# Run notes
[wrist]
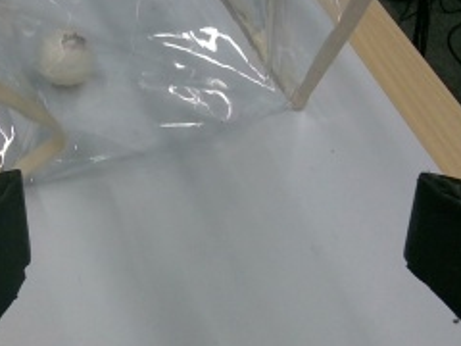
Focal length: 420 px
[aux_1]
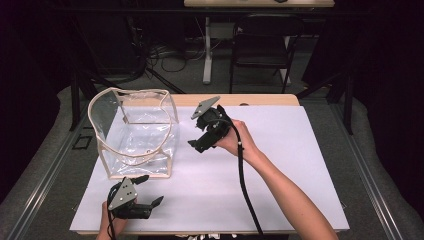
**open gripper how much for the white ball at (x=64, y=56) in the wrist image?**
The white ball at (x=64, y=56) in the wrist image is roughly 41 mm across.

